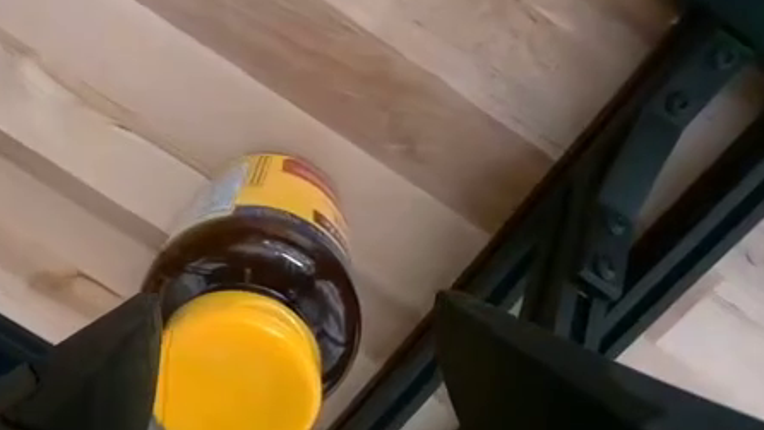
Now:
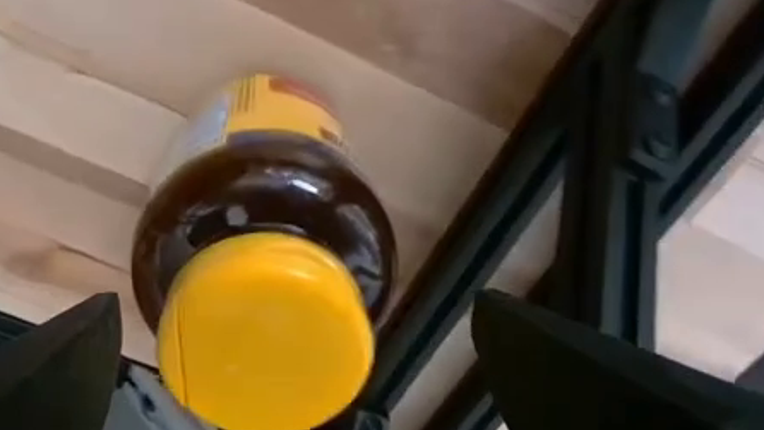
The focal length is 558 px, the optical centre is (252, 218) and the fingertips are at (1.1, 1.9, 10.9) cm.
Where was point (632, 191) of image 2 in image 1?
[582, 305]
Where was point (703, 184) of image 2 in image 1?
[659, 311]
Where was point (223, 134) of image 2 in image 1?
[232, 205]
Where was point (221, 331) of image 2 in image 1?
[202, 365]
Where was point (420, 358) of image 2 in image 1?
[390, 427]
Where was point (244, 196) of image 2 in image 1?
[241, 258]
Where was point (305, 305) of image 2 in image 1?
[273, 357]
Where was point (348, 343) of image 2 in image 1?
[304, 394]
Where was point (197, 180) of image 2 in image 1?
[205, 239]
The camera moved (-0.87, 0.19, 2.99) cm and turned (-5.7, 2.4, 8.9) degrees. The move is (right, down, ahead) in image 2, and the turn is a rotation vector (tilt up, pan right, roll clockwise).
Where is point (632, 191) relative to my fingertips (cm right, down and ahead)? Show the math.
In image 1: (582, 305)
Lens distortion: small
With the camera's turn undone = (582, 305) rotated by (5.7, -2.4, -8.9) degrees = (554, 199)
Parallax in x = 554 − 632 = -78 px
Pixels from centre = 554 − 252 = 302 px
Depth = (focal length × move right − pixels from centre × move ahead) ÷ parallax = (558 × (-0.87) − 302 × 2.99) ÷ (-78) = (-485.46 − 902.98) ÷ (-78) = -1388.44 ÷ (-78) = 17.8 cm
Right of the camera ≈ 12.3 cm
Down from the camera ≈ -0.9 cm
From the fingertips = (right, down, depth) − fingertips = (12.3, -0.9, 17.8) − (1.1, 1.9, 10.9) = (11.2, -2.8, 6.9) cm
Is that point where the fingertips would close? no
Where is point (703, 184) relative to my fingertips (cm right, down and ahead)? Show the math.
In image 1: (659, 311)
Lens distortion: small
With the camera's turn undone = (659, 311) rotated by (5.7, -2.4, -8.9) degrees = (627, 193)
Parallax in x = 627 − 703 = -76 px
Pixels from centre = 627 − 252 = 375 px
Depth = (focal length × move right − pixels from centre × move ahead) ÷ parallax = (558 × (-0.87) − 375 × 2.99) ÷ (-76) = (-485.46 − 1121.25) ÷ (-76) = -1606.71 ÷ (-76) = 21.1 cm
Right of the camera ≈ 17.3 cm
Down from the camera ≈ -1.3 cm
From the fingertips = (right, down, depth) − fingertips = (17.3, -1.3, 21.1) − (1.1, 1.9, 10.9) = (16.2, -3.2, 10.2) cm
Is that point where the fingertips would close? no
